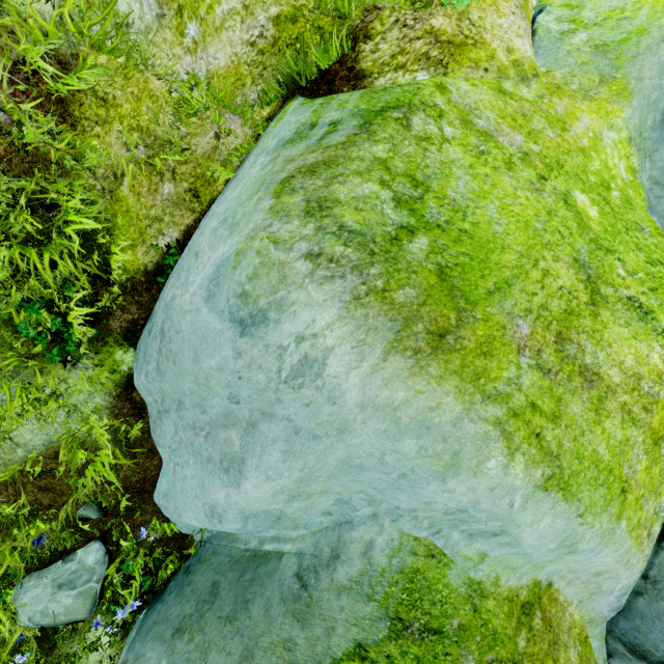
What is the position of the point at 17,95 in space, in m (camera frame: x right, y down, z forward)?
(-2.08, -1.56, 2.20)

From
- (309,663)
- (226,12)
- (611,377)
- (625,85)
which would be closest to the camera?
(309,663)

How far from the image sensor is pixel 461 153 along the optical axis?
2229mm

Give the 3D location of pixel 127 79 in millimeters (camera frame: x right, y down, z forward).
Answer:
(-1542, -1901, 2498)

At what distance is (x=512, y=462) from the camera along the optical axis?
5.55 feet

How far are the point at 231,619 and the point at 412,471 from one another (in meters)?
1.69

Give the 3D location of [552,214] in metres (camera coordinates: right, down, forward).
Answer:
(1.57, -0.84, 2.36)

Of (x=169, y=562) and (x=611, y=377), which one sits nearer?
(x=611, y=377)

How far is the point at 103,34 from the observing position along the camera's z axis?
7.47 ft

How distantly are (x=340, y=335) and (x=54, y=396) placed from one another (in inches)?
96.9

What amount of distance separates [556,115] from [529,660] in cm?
405

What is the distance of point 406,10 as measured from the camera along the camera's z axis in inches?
106

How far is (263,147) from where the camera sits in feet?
8.18

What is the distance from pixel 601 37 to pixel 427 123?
8.23 feet

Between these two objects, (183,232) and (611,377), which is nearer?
(611,377)

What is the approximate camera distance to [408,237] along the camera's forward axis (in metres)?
1.87

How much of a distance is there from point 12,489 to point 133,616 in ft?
5.13

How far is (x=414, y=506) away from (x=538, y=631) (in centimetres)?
128

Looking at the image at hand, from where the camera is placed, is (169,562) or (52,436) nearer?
(52,436)

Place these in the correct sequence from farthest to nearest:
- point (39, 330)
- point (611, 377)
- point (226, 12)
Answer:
1. point (226, 12)
2. point (39, 330)
3. point (611, 377)

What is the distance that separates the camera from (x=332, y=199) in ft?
6.14

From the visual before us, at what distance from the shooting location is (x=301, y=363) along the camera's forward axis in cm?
176

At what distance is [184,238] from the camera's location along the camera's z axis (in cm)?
300
